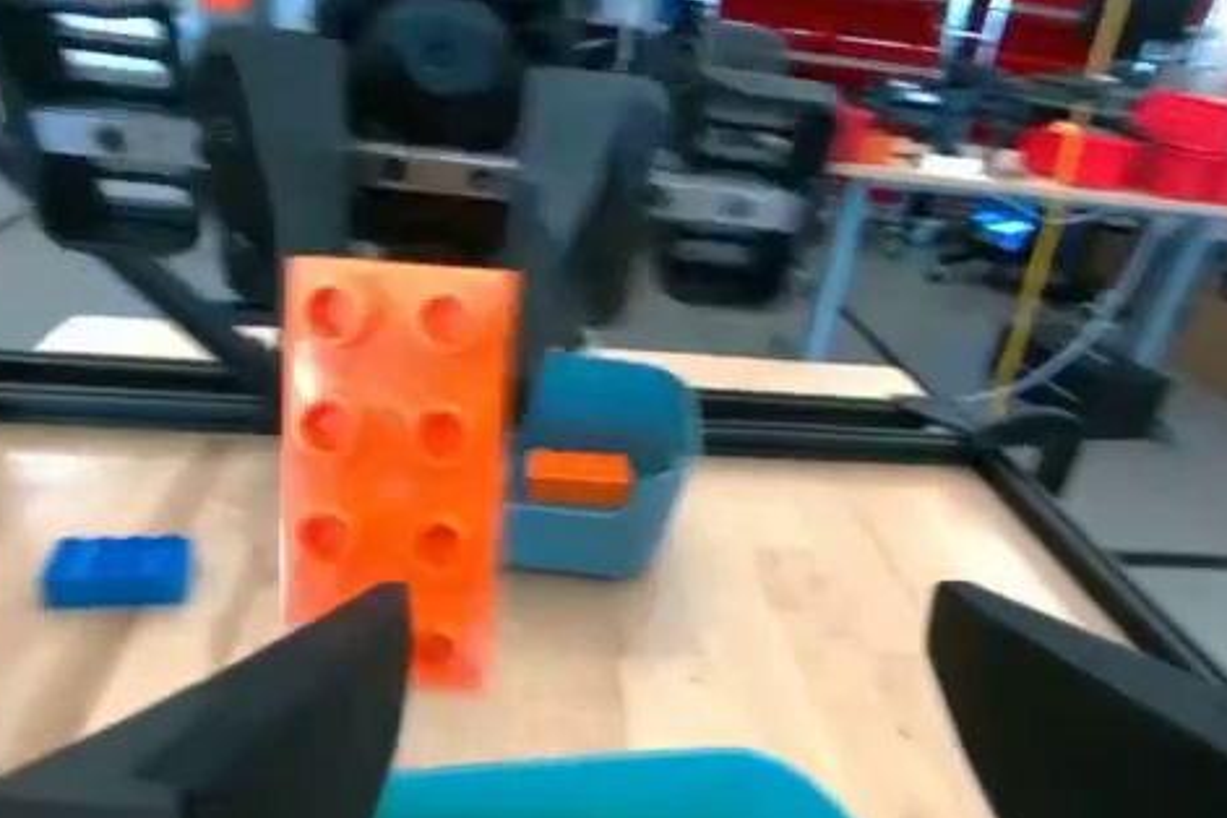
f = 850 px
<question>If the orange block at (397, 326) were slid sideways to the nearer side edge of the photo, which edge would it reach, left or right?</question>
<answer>left</answer>
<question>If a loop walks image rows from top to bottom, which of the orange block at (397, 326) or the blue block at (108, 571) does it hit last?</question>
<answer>the blue block</answer>
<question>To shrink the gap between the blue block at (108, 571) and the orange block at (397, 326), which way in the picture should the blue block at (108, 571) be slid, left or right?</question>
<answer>right</answer>
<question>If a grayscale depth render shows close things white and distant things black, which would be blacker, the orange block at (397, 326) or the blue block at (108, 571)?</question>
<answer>the blue block</answer>
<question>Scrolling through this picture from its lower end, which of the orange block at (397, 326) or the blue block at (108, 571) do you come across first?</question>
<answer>the blue block</answer>
